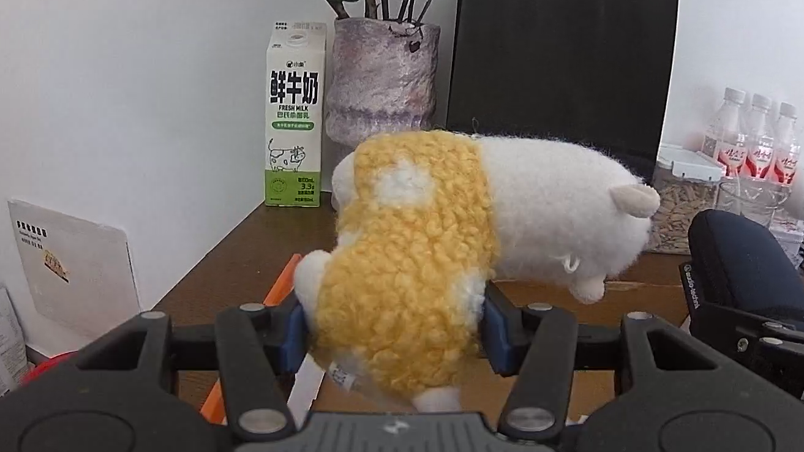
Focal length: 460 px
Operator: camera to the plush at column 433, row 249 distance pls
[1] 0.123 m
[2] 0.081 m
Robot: 1
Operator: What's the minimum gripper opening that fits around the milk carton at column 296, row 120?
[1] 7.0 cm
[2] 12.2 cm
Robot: 1
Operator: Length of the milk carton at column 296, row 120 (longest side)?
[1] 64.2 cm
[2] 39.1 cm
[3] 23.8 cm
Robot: 3
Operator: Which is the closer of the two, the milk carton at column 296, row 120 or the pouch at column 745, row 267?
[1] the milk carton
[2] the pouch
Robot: 2
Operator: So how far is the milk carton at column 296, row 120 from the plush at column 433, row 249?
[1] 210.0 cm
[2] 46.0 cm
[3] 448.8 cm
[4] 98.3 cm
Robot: 2
